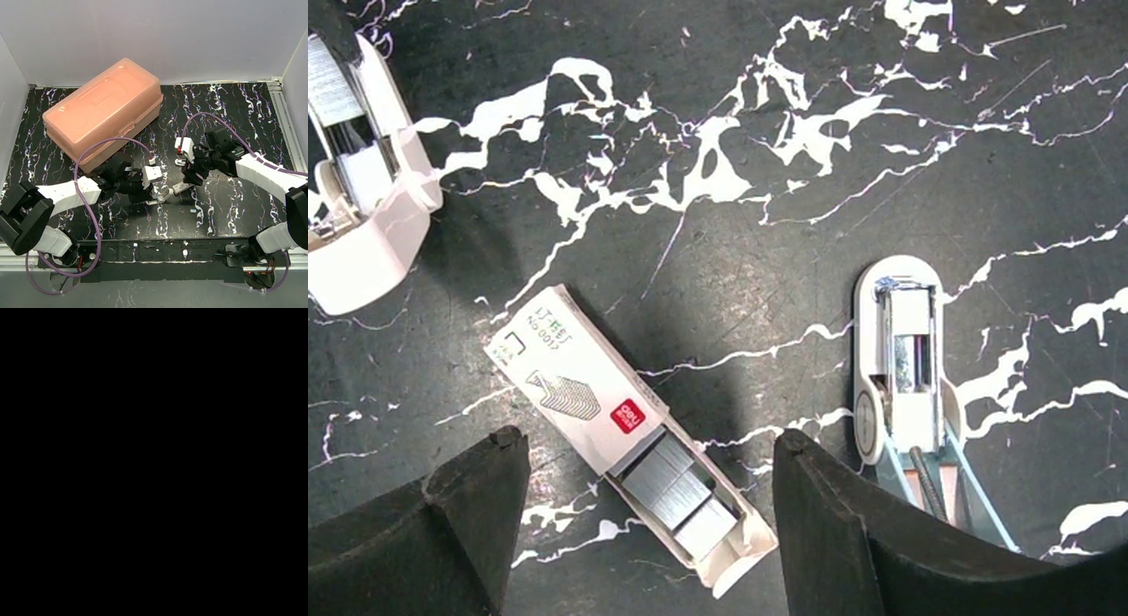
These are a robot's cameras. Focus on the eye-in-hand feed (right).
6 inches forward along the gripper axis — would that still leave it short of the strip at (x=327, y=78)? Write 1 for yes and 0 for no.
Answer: 0
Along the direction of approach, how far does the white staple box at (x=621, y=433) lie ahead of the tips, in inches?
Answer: about 1.1 inches
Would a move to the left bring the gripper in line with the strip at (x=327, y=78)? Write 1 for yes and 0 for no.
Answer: 1
